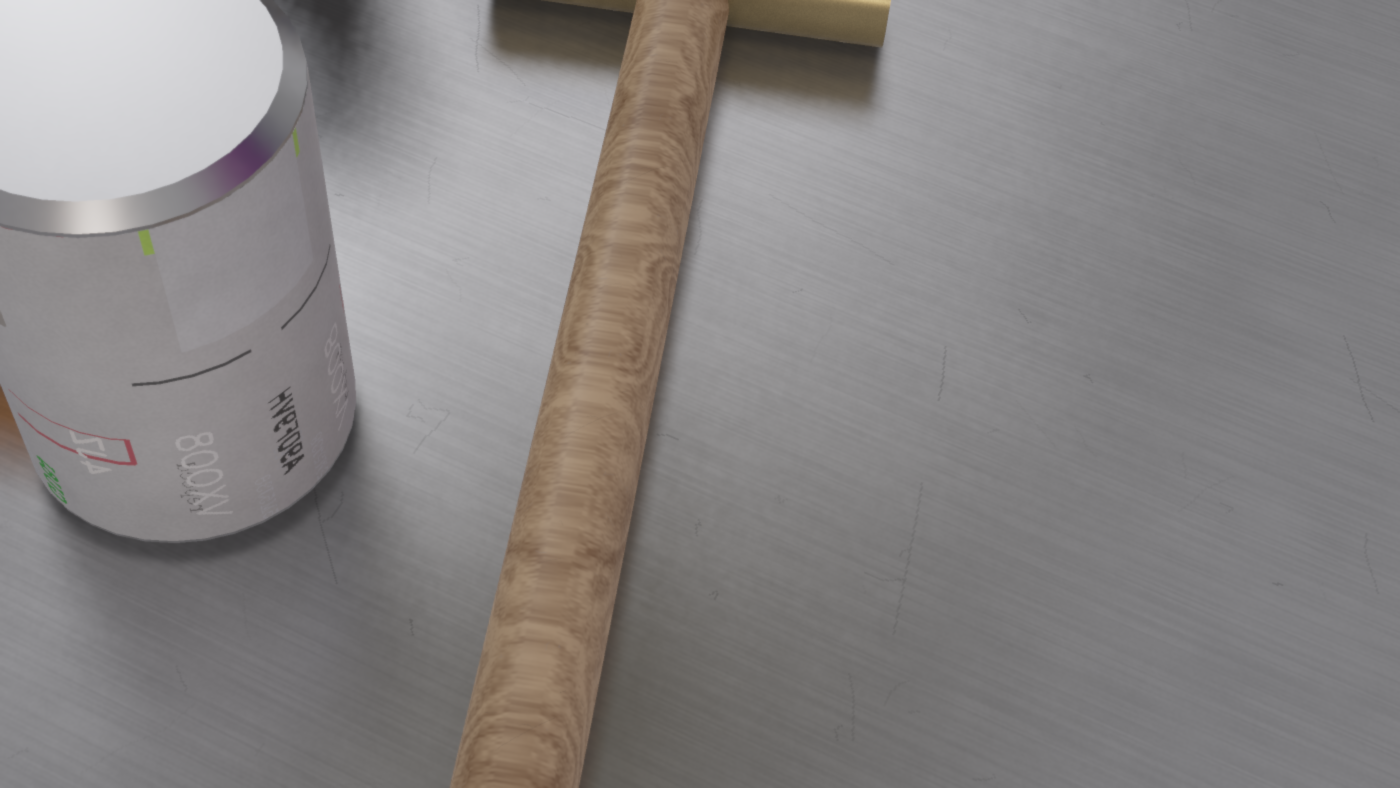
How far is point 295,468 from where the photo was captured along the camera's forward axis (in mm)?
411

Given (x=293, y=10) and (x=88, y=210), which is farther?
(x=293, y=10)

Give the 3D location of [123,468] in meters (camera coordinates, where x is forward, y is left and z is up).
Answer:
(0.388, 0.119, -0.015)

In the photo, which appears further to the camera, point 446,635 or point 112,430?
point 446,635

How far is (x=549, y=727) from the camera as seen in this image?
14.51 inches

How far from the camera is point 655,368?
16.99 inches

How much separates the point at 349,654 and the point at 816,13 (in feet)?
0.709

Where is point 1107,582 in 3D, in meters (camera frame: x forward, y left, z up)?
(0.424, -0.091, -0.042)

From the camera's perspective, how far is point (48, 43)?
1.152 ft

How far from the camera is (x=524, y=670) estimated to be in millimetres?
374

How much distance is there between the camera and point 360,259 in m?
0.467

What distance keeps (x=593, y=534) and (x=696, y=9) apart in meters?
0.163

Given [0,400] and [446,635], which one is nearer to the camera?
[446,635]

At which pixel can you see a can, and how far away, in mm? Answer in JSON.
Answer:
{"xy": [168, 264], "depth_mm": 341}

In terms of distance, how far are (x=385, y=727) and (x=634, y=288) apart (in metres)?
0.114

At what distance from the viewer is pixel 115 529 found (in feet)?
1.345

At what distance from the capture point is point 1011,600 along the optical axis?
0.420 metres

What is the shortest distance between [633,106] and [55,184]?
0.173m
